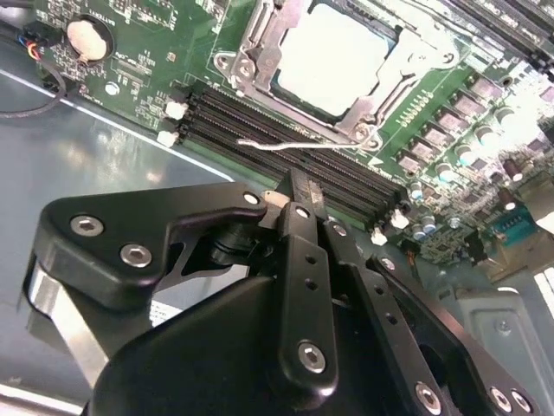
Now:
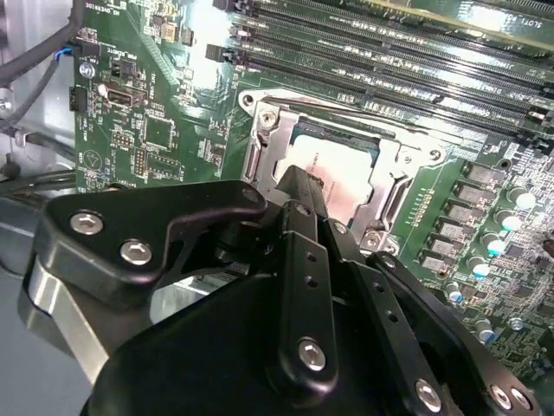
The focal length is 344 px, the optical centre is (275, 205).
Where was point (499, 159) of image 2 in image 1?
[504, 75]
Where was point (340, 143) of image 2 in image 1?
[360, 23]
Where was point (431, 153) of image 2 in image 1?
[445, 56]
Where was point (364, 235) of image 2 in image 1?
[355, 127]
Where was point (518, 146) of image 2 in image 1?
[526, 65]
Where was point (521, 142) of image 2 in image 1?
[532, 63]
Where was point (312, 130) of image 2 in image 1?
[335, 1]
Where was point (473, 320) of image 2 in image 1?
[421, 215]
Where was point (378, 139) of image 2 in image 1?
[400, 29]
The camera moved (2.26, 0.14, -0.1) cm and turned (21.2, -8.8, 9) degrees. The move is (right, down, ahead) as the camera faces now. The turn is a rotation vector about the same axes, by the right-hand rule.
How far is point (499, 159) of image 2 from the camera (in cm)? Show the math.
Same point in image 1: (504, 75)
Lens distortion: small
Corrected for the turn = (504, 75) rotated by (-21.2, 8.8, -9) degrees = (549, 163)
Parallax in x = 549 − 499 = 50 px
Pixels from centre = 549 − 275 = 274 px
Depth = (focal length × move right − pixels from centre × move ahead) ÷ parallax = (344 × 2.26 − 274 × (-0.1)) ÷ 50 = (777.44 − (-27.4)) ÷ 50 = 804.84 ÷ 50 = 16.1 cm
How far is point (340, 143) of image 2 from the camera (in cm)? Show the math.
Same point in image 1: (360, 23)
Lens distortion: small
Corrected for the turn = (360, 23) rotated by (-21.2, 8.8, -9) degrees = (387, 147)
Parallax in x = 387 − 340 = 47 px
Pixels from centre = 387 − 275 = 112 px
Depth = (focal length × move right − pixels from centre × move ahead) ÷ parallax = (344 × 2.26 − 112 × (-0.1)) ÷ 47 = (777.44 − (-11.2)) ÷ 47 = 788.64 ÷ 47 = 16.8 cm
